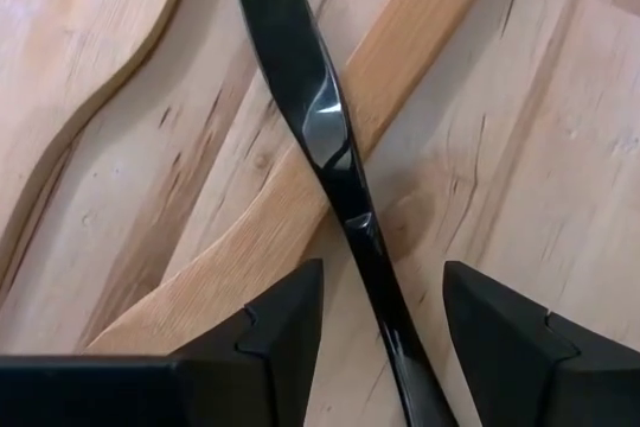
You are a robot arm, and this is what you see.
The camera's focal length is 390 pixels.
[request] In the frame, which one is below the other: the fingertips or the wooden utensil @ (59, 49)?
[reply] the fingertips
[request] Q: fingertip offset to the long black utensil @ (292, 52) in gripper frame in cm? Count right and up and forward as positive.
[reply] (-2.8, 6.3, 3.3)
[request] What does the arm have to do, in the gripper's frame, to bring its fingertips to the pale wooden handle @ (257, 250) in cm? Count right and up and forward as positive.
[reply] (-4.0, 0.2, 1.7)
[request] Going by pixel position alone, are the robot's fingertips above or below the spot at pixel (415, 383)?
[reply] above
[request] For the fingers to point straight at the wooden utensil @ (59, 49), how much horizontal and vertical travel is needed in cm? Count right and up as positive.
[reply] (-10.7, 6.5)
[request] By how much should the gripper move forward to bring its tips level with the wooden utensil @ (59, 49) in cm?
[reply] 4.2
